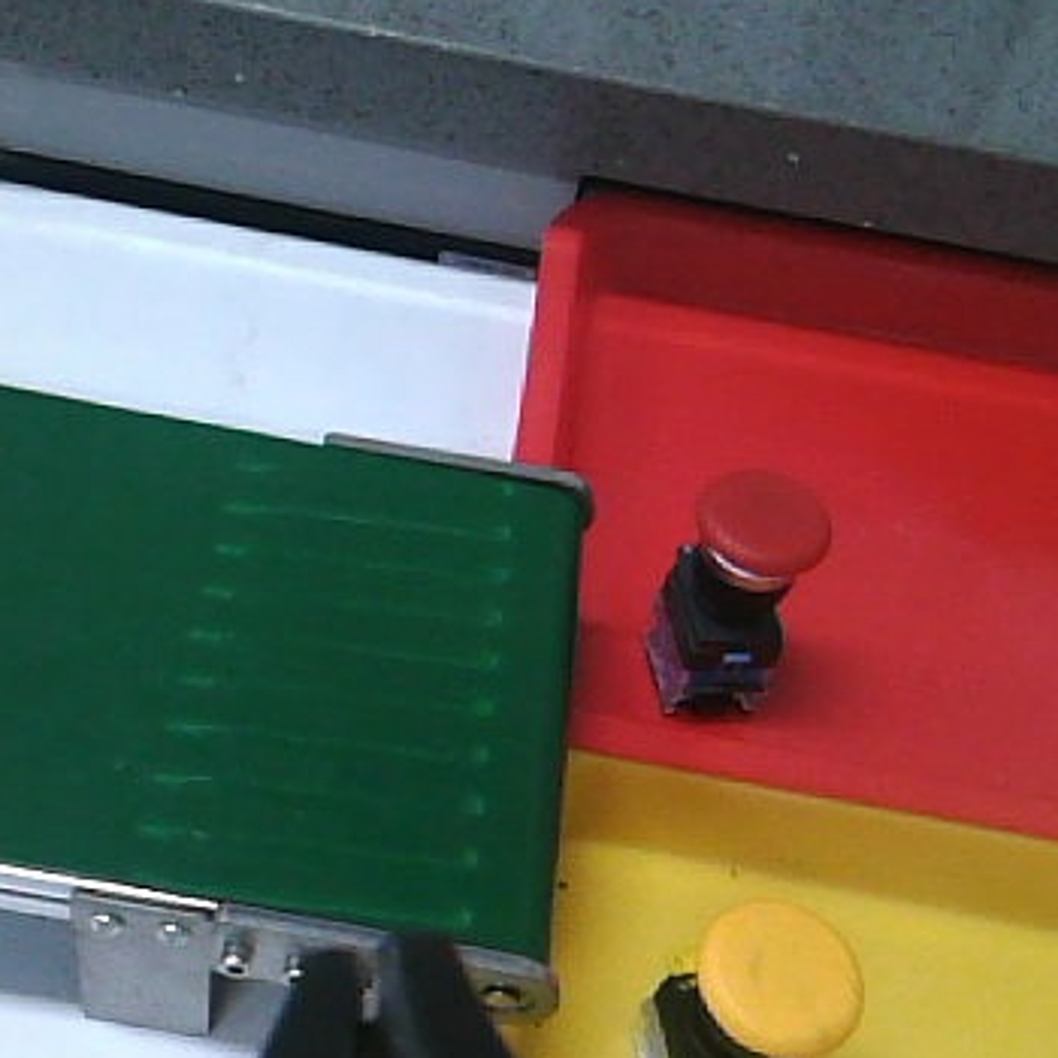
<question>To hide the red button located at x=766, y=524, which half of the photo should you cover, the left or right?
a. right
b. left</question>
<answer>a</answer>
<question>Splitting the image down the middle and listing items per half, on which half's list, right or left, does the red button located at x=766, y=524 appear?
a. right
b. left</question>
<answer>a</answer>
